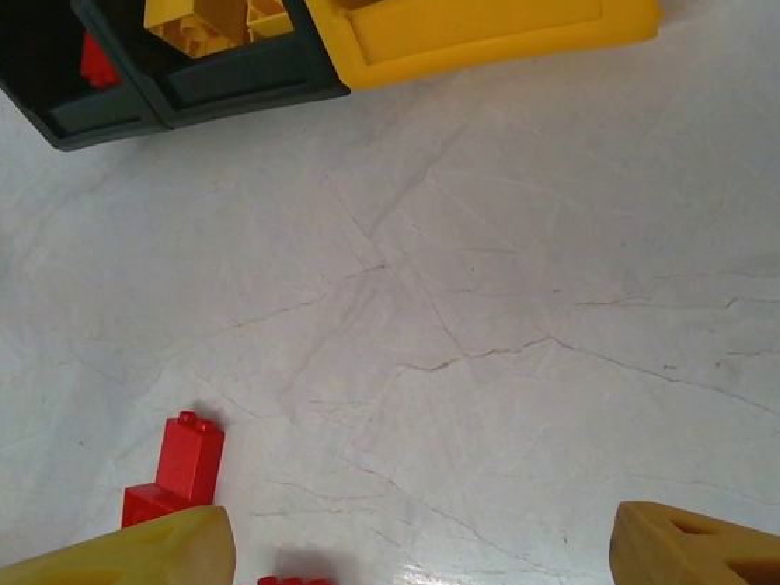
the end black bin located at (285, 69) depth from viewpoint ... 23.5 cm.
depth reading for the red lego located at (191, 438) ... 28.8 cm.
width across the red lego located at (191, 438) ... 3.4 cm.
